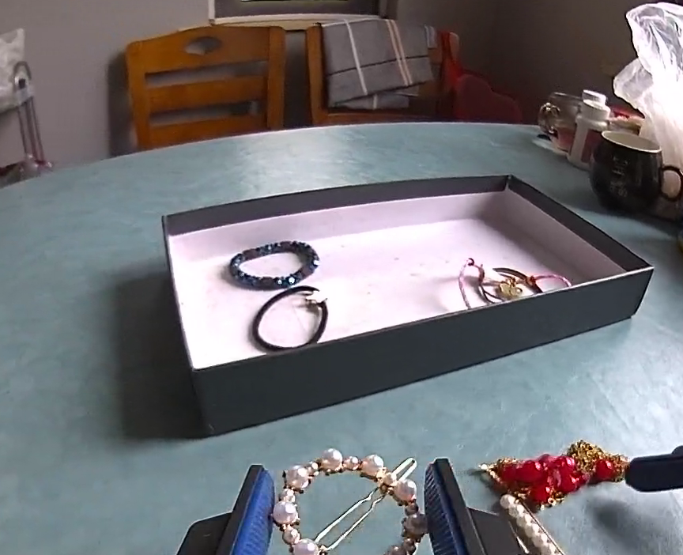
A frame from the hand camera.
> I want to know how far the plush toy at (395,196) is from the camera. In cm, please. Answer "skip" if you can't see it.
skip
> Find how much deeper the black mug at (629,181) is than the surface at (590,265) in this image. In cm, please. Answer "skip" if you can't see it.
11.0 centimetres
